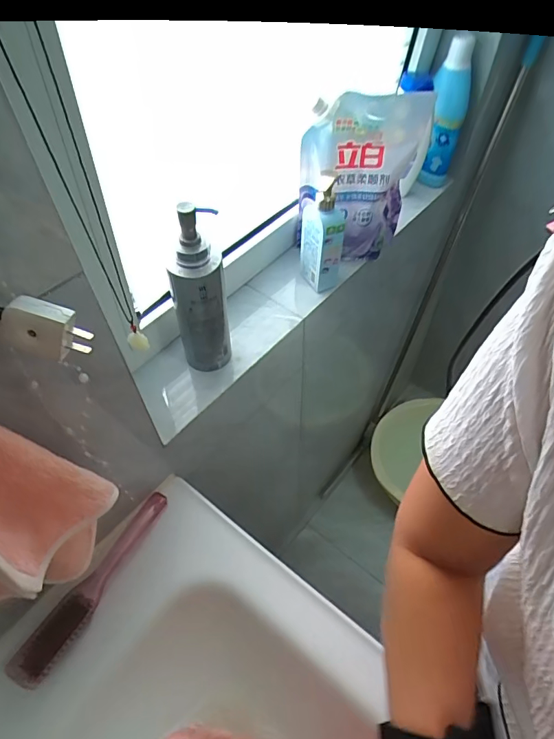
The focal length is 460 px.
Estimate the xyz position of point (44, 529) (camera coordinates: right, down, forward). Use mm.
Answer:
(-190, 131, 372)

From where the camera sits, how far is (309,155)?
2.327 feet

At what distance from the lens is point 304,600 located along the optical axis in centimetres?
54.3

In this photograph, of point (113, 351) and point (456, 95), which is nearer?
point (113, 351)

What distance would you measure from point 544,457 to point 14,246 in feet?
1.137

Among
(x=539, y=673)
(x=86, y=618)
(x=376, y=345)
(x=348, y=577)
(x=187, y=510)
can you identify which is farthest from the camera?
(x=348, y=577)

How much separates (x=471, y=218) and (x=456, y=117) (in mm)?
295

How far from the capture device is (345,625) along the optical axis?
51.9 centimetres

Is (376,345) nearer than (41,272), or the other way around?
(41,272)

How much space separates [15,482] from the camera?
0.331 m

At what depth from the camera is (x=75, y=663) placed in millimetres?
503

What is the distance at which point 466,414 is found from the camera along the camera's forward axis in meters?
0.298

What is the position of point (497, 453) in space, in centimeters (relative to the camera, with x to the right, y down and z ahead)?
(13.4, 5.1, 27.5)

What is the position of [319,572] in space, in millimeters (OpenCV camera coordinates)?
(125, 589, 1320)

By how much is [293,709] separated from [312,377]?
58.6 centimetres

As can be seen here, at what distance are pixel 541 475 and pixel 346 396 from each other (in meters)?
1.013

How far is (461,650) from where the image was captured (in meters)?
0.346

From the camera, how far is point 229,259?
0.725 meters

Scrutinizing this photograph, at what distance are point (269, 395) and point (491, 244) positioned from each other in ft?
2.700

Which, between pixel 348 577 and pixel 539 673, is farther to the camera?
pixel 348 577

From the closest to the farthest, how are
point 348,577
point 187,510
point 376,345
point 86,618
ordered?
point 86,618 < point 187,510 < point 376,345 < point 348,577

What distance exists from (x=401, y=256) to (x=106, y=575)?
816 mm

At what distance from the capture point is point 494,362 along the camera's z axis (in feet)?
0.886
